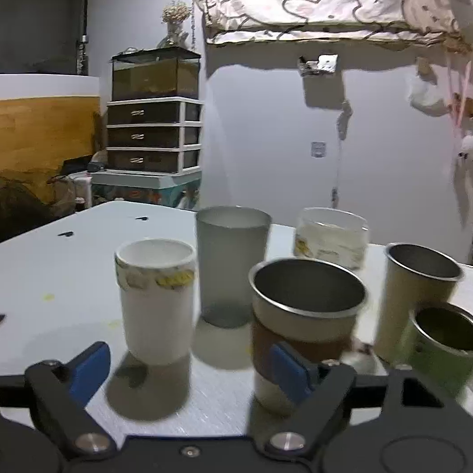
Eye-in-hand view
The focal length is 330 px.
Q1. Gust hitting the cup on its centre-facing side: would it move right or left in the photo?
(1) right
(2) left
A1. 2

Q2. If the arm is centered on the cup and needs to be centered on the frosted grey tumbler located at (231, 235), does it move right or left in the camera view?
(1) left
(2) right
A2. 2

